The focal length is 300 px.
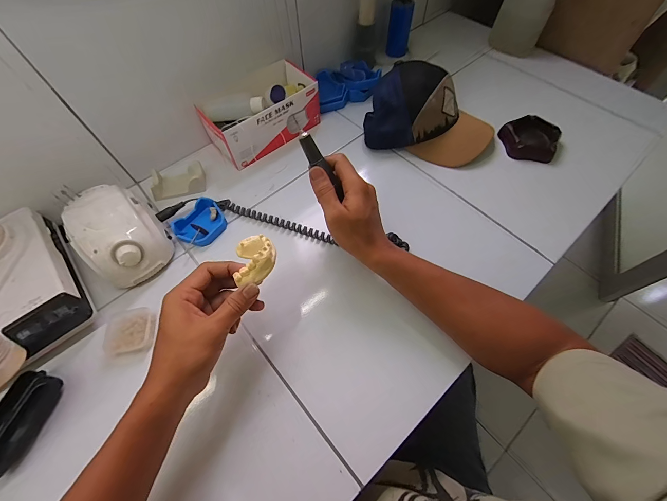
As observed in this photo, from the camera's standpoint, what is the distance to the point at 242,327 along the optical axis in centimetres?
41.4

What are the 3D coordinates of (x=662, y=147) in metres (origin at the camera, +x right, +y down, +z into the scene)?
(0.576, -0.179, 0.518)

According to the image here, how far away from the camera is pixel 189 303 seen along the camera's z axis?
30.9 centimetres

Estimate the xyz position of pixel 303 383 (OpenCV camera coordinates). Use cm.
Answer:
(-3.8, 17.0, 37.7)

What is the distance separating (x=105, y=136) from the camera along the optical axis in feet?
1.595

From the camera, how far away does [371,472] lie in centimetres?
33.0

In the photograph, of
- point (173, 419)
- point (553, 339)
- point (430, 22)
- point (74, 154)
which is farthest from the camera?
point (430, 22)

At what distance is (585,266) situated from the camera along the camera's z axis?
130.8cm

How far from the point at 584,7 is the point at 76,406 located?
1.294 meters

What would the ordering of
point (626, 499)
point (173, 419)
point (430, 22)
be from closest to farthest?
point (626, 499)
point (173, 419)
point (430, 22)

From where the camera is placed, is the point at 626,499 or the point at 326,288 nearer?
the point at 626,499

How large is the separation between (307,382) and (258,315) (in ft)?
0.372

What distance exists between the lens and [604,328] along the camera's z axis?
1.344 metres

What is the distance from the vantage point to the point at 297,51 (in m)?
0.597

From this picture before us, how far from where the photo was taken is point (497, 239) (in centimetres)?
49.6

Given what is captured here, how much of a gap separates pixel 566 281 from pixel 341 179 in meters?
1.479

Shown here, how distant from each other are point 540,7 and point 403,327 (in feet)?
2.532

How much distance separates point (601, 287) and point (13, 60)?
187.2 centimetres

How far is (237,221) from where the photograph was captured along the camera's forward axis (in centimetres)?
50.0

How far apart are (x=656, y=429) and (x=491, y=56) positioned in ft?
2.674

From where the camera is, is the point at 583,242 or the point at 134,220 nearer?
the point at 134,220

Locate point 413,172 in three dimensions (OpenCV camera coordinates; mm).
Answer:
(149, -145, 551)

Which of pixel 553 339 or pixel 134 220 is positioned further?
pixel 134 220
